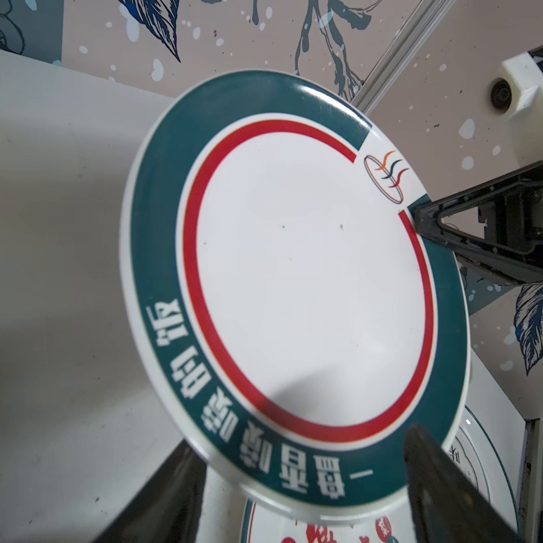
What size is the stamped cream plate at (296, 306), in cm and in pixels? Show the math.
Real span ≈ 16.3 cm
Opposite edges: (199, 85), (387, 511)
Apparent span = √((387 - 199)² + (511 - 85)²) = 466 px
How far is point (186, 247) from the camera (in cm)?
10.5
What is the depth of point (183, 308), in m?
0.096
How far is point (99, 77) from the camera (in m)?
0.407
